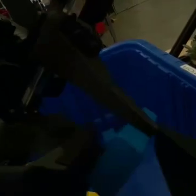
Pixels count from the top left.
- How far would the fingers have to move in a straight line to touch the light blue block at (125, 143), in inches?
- 0.4in
